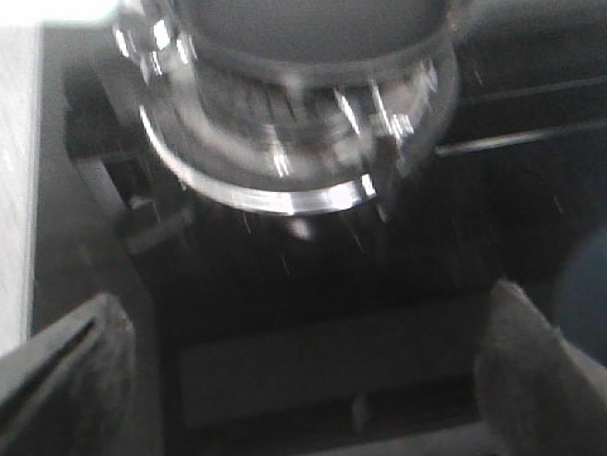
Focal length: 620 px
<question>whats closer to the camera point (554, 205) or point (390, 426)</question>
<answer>Point (390, 426).</answer>
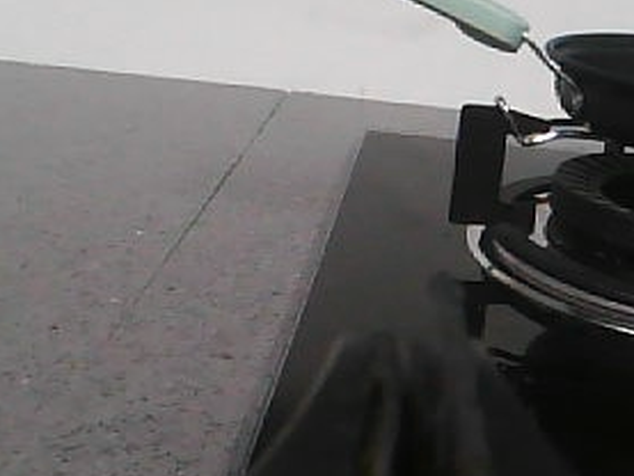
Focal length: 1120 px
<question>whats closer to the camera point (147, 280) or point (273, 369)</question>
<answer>Point (273, 369).</answer>
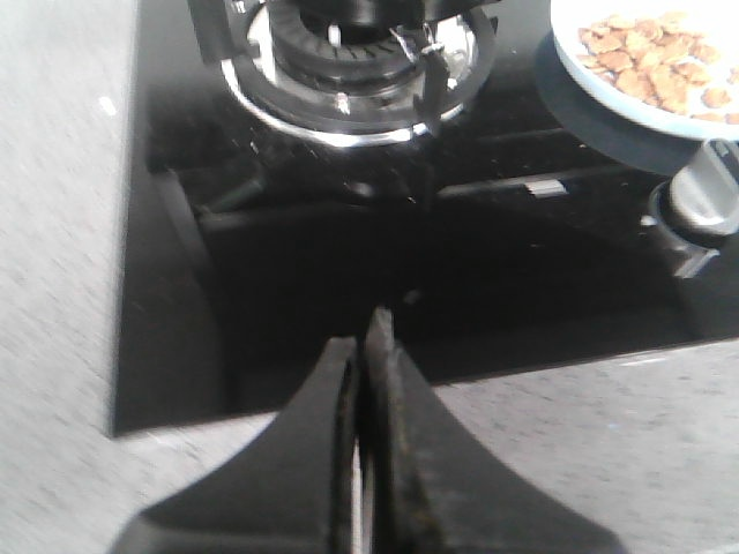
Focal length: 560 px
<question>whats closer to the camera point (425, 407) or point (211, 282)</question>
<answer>Point (425, 407).</answer>
